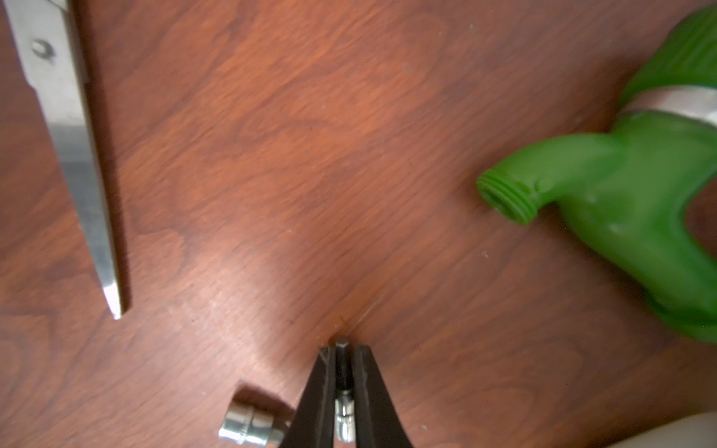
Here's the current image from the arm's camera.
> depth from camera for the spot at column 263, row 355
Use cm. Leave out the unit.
9.5
